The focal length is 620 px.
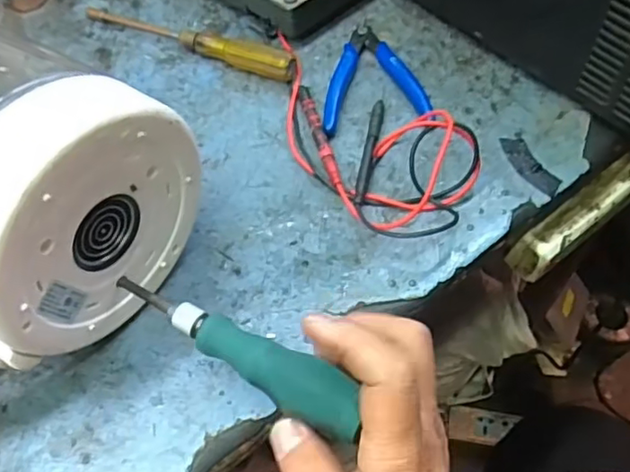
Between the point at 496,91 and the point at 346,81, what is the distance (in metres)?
0.115

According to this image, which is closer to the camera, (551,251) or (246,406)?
(246,406)

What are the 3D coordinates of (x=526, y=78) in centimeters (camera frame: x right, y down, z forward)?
(16.2, -12.1, 47.2)

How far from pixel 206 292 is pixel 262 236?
53mm

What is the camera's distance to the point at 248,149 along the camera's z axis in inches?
17.92

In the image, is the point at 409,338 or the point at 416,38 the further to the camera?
the point at 416,38

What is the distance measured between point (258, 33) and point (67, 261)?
0.957 feet

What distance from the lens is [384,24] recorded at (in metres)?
0.515

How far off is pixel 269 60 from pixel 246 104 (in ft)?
0.124

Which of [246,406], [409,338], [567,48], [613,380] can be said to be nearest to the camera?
[409,338]

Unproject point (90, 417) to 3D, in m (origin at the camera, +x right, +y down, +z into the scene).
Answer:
(-0.129, 0.104, 0.352)

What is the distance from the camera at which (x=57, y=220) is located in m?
0.292

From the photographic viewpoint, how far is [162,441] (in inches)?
13.44

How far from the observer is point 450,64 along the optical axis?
488mm

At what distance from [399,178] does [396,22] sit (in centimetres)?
16.3

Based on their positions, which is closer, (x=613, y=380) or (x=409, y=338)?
(x=409, y=338)

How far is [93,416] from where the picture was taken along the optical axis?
35.3 centimetres

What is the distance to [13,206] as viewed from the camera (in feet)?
0.856

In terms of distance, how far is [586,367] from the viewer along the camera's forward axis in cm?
111.7

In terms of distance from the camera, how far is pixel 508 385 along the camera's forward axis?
115.1 centimetres

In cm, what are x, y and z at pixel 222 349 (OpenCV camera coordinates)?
(-4.7, 5.8, 31.2)

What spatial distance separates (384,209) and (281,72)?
0.465ft

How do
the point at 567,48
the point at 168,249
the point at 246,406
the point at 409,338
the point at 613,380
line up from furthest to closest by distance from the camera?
1. the point at 613,380
2. the point at 567,48
3. the point at 168,249
4. the point at 246,406
5. the point at 409,338
